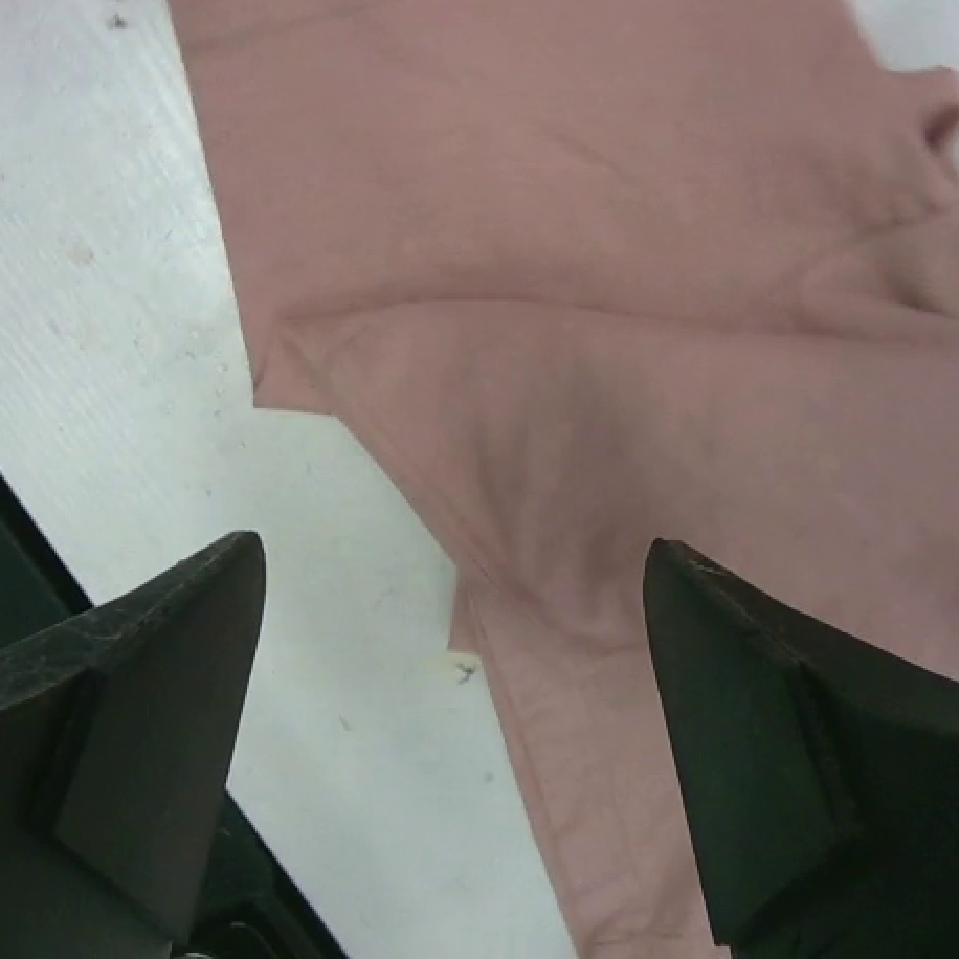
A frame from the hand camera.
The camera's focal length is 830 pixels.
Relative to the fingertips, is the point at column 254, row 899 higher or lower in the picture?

lower

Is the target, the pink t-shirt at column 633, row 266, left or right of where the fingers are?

right

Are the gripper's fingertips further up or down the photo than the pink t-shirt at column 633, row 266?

down

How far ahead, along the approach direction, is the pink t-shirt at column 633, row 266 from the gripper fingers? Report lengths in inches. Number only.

4.7

